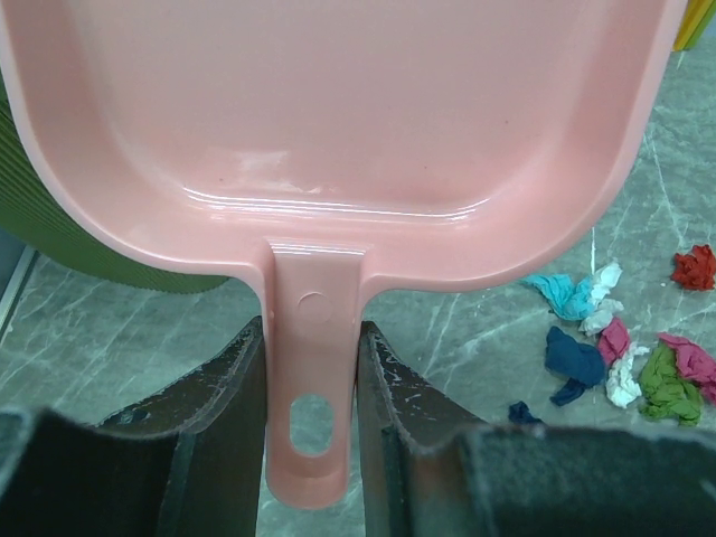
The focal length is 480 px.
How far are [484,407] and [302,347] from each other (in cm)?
32.0

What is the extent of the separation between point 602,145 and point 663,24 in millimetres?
25

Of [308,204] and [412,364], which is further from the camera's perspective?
[412,364]

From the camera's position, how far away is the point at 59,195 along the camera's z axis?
0.371 ft

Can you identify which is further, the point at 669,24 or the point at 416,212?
the point at 416,212

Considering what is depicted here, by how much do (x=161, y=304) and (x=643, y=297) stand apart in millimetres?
445

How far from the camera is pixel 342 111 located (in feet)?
0.417

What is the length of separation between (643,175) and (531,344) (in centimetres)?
23.4

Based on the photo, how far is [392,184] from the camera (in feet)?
0.443

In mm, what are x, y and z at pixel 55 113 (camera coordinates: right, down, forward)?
(-73, -37, 112)

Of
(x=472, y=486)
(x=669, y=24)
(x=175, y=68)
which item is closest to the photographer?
(x=472, y=486)

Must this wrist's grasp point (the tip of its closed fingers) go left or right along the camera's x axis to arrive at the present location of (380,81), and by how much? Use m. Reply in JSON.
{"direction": "right", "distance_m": 0.018}

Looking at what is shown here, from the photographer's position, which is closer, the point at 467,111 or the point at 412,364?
the point at 467,111

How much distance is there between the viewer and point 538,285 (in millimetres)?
450

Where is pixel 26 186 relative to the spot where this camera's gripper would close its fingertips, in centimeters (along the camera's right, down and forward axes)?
(-15.2, -5.9, 8.2)

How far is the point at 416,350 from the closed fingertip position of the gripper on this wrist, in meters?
0.287

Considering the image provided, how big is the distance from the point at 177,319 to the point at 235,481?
349 mm

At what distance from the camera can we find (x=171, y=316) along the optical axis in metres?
0.412

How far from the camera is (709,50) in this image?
593 mm

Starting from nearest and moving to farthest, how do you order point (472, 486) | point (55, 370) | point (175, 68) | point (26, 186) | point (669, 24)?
point (472, 486)
point (669, 24)
point (175, 68)
point (26, 186)
point (55, 370)

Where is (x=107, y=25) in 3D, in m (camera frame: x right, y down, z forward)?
(-0.063, -0.061, 0.118)

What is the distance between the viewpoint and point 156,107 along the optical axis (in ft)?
0.418

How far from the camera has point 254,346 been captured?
4.47 inches

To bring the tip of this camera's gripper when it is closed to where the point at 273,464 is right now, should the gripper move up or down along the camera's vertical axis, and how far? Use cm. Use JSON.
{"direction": "down", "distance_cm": 4.0}

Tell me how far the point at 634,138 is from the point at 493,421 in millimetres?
348

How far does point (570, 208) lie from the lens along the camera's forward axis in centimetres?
11.5

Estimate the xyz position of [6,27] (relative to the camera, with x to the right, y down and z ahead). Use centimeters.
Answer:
(-7.4, -5.0, 9.7)
